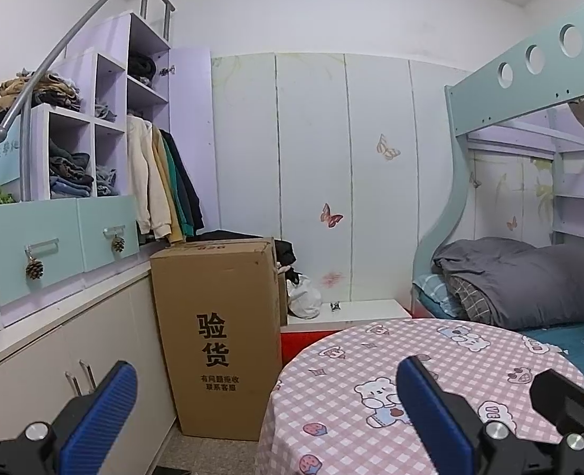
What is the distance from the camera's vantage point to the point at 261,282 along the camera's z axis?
111.0 cm

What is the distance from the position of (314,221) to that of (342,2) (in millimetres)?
1438

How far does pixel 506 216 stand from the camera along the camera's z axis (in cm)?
176.0

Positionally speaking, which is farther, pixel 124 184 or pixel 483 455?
pixel 124 184

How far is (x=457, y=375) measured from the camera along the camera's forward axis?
462mm

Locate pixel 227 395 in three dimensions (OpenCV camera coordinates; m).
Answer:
(-0.250, 0.625, 1.165)

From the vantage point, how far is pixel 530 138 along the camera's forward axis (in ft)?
5.415

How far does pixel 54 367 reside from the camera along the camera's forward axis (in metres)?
0.561

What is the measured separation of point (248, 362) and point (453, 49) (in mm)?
2171

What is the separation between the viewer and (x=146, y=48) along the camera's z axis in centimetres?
146.9

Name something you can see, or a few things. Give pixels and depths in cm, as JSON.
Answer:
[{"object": "tall cardboard box", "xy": [218, 336], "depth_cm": 113.4}, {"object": "low white cabinet", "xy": [15, 394], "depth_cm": 41.6}, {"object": "pink checked cloth", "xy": [368, 447], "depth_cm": 32.4}]

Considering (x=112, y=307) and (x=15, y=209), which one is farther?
(x=112, y=307)

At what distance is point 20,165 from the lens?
0.643 meters

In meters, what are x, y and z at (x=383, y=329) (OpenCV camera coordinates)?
(0.207, 0.200, 0.683)

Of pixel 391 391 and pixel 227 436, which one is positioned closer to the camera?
pixel 391 391

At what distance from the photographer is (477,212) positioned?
176.7 cm

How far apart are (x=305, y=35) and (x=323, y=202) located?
1.031 meters

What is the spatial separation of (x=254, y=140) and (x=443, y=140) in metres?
1.109
